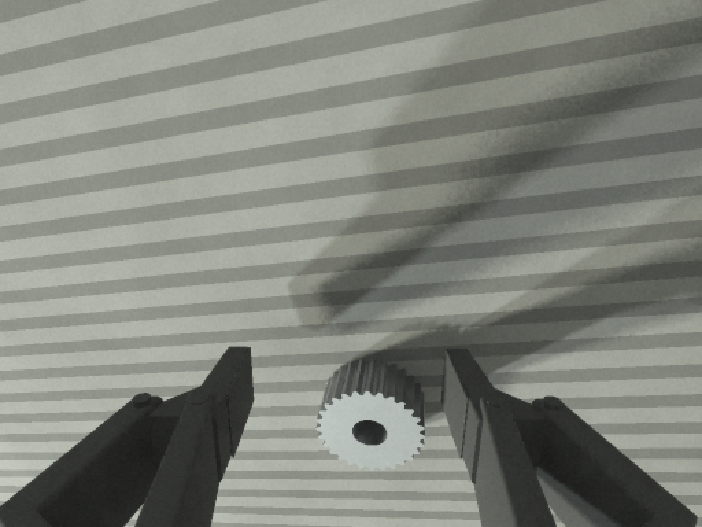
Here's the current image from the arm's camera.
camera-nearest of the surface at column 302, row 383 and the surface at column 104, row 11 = The surface at column 104, row 11
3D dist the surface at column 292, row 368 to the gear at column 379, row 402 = 1.5 inches
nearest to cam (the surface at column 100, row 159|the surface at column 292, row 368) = The surface at column 100, row 159
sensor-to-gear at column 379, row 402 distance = 5.7 inches
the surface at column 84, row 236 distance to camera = 6.0 inches
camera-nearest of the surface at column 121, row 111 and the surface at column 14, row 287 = The surface at column 121, row 111
